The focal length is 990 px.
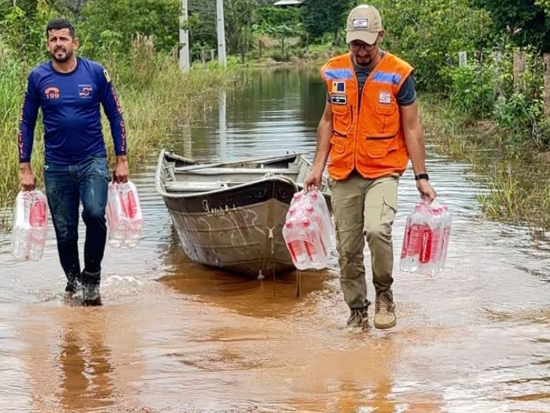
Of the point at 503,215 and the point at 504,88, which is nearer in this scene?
the point at 503,215

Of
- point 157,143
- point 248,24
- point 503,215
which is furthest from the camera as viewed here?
point 248,24

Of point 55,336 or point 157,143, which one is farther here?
point 157,143

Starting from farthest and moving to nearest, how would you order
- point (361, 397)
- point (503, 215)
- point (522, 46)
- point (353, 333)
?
point (522, 46), point (503, 215), point (353, 333), point (361, 397)

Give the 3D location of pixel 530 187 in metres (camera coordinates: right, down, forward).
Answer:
(3.03, -0.22, 11.71)

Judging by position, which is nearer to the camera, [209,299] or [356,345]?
[356,345]

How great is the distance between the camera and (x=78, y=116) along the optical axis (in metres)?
6.71

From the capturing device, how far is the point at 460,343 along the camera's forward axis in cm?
627

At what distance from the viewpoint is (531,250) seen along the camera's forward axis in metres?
8.87

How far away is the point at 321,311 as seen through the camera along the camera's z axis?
23.7 ft

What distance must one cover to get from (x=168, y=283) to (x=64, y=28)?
2.51m

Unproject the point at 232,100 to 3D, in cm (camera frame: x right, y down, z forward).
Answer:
(-129, -320, 2988)

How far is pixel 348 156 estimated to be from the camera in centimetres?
616

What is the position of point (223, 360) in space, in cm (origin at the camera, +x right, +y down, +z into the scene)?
(-31, 93, 598)

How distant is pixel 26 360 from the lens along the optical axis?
6.01 meters

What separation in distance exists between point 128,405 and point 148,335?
1392mm

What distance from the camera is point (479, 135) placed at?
57.3 feet

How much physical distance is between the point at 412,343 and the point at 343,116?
1497mm

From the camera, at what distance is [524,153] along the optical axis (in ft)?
47.4

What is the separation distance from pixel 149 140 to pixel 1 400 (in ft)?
38.2

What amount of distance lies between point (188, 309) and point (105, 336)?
2.96 feet

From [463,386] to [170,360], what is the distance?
1.76 metres

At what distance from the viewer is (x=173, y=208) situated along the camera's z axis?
28.4 feet
